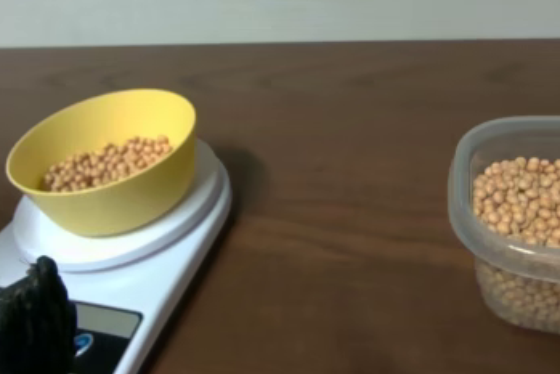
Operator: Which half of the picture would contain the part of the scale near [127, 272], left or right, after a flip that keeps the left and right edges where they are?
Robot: left
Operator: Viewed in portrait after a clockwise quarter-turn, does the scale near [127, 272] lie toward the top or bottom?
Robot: top
